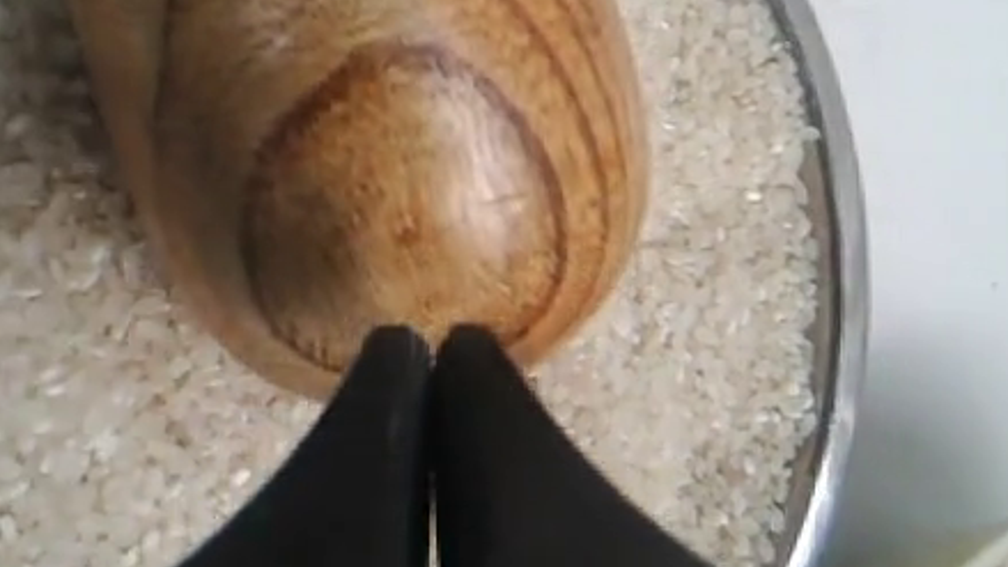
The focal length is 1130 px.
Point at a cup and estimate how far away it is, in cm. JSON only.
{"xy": [370, 47], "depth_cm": 12.9}
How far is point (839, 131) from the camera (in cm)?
22.7
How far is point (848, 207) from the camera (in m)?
0.227
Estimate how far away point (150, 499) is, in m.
0.172
